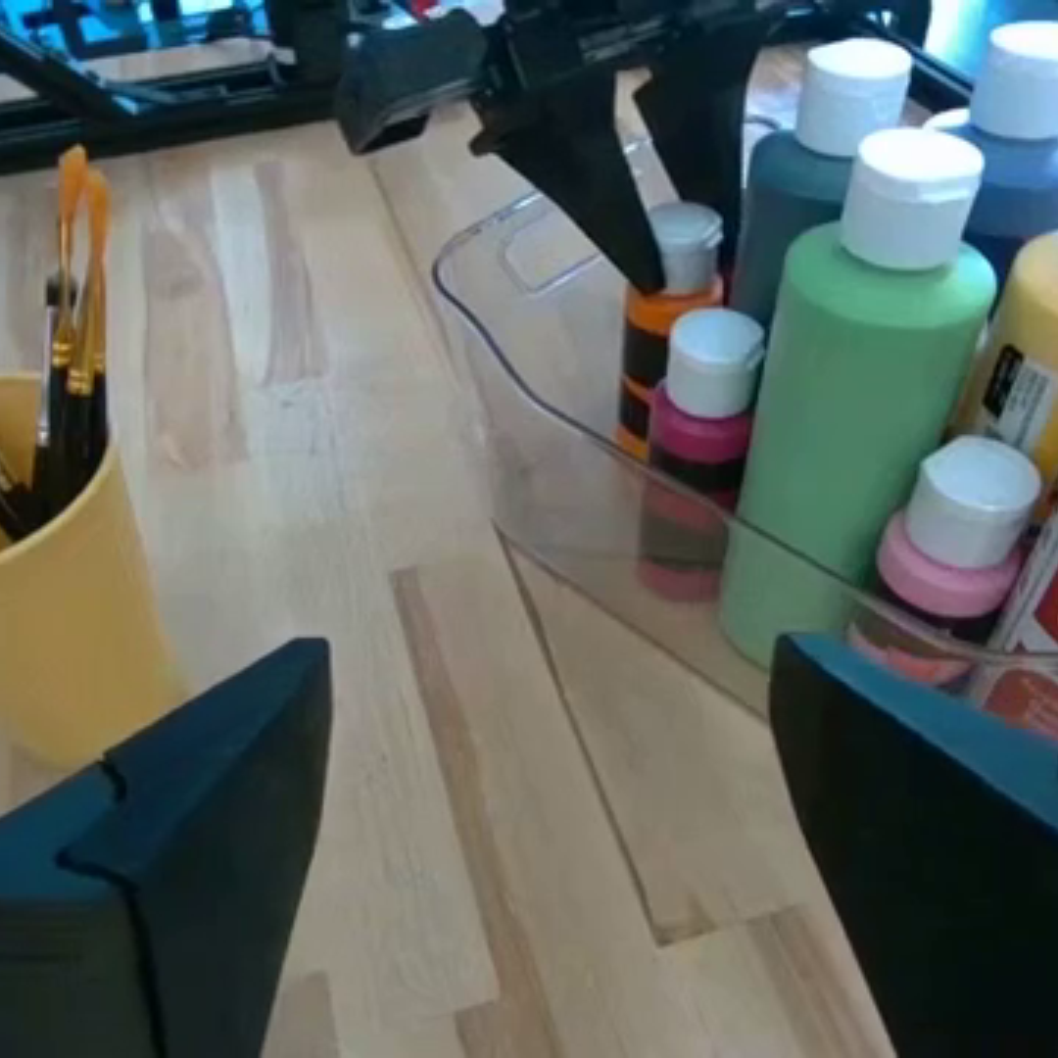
Measuring sideways from the yellow cup, which edge of the frame, right or left, could a ruler reach in the shortest distance?
left
Would a gripper entering from the right border of the photo reach the yellow cup sooner than one entering from the left border?
no
If an object sitting exactly at the photo's centre swapped places with the bottle at (889, 289), which way would the bottle at (889, 289) move, right or left?
left
Which has less clearance from the photo's top edge, the bottle at (889, 289) or the yellow cup?
the bottle
Working up from the photo's lower edge, would the bottle at (889, 289) be met sooner than the yellow cup?
no
